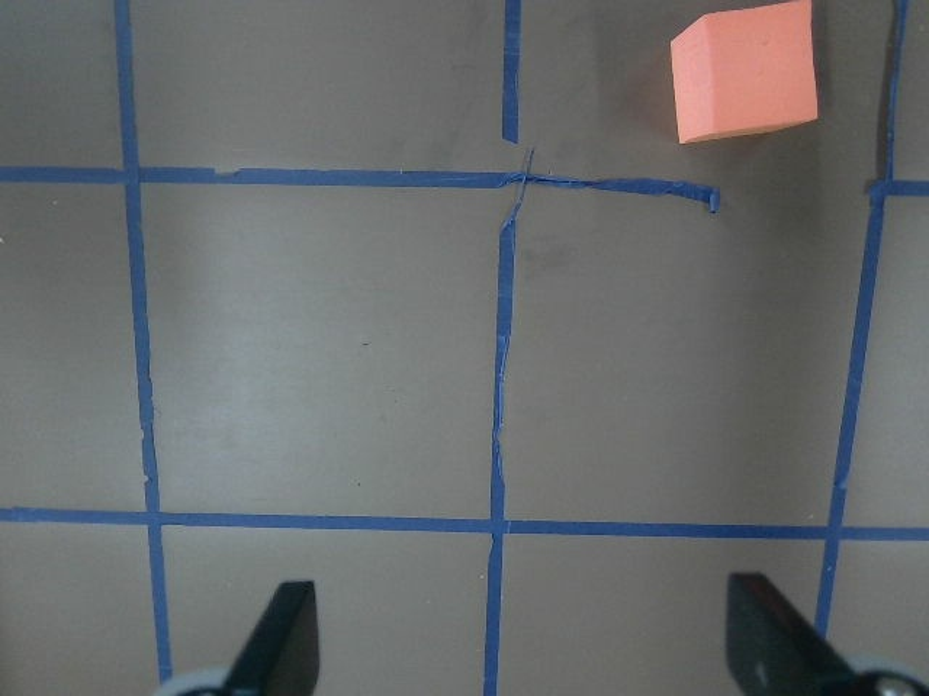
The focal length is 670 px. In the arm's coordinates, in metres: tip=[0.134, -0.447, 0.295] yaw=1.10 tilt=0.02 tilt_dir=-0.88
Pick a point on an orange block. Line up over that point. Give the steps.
Orange block: at (741, 61)
Where the gripper would land: (492, 382)
Gap right in the picture ~ 0.136 m
Gap up in the picture ~ 0.185 m
Picture right, in the arm's axes = (cos(yaw), sin(yaw)) = (cos(1.10), sin(1.10)) = (0.454, 0.891)
Picture up, in the arm's axes = (-sin(yaw), cos(yaw)) = (-0.891, 0.454)
Move = gap right * picture right + gap up * picture up = 0.136 * (0.454, 0.891) + 0.185 * (-0.891, 0.454) = (-0.103, 0.205) m
Goal = tip + move = (0.134, -0.447) + (-0.103, 0.205) = (0.031, -0.242) m
Distance to move = sqrt((-0.103)**2 + 0.205**2) = 0.229 m
Lined up before moving (within 0.02 m)? 0.229 >= 0.02, so no
